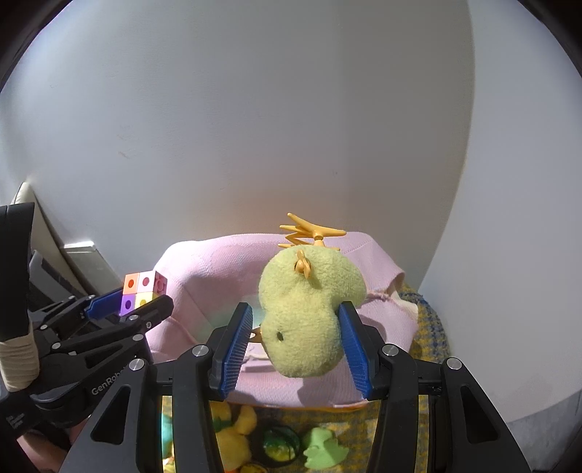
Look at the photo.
Question: Are the camera and the yellow plush duck near (x=309, y=313) separated by more than 5.9cm?
Answer: yes

Question: Work out how far the surface at (x=156, y=369) is from the camera's viewpoint. Answer in cm. No need to be exact.
Answer: 6cm

Question: Roughly how far is the yellow plush duck near (x=309, y=313) from the surface at (x=156, y=369) in the actual scene? Answer in cm. No need to be exact.
Answer: 8cm

Question: Is the surface at (x=328, y=269) less than 20cm out from the lens?
Answer: yes

Question: Find the real distance, not the image one, between the surface at (x=137, y=288) and the surface at (x=452, y=246). Answer in cm. No need to be exact.
Answer: 44cm

